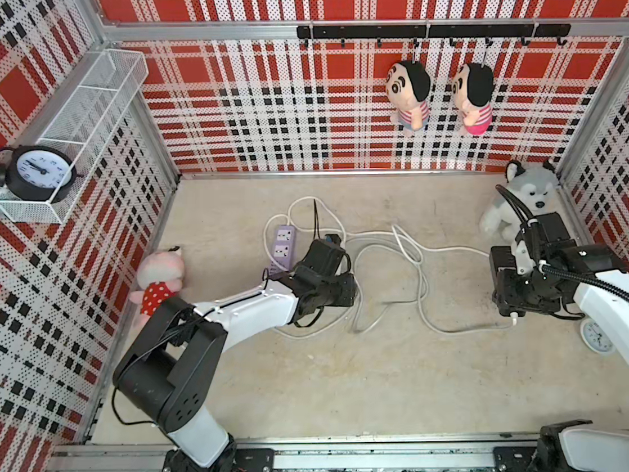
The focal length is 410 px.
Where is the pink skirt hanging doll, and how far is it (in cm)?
(473, 86), 94.9 cm
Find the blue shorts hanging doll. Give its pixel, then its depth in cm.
(408, 82), 92.5 cm
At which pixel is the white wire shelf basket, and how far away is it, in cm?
(115, 79), 91.2 cm
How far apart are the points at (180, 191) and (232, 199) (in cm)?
17.6
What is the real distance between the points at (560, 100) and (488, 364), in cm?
70.9
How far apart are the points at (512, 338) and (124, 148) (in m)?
1.032
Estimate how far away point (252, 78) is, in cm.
103.6
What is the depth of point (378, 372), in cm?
86.8
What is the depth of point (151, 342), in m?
0.478
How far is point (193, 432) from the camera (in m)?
0.550
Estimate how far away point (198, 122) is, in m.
1.139
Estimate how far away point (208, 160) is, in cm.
125.2
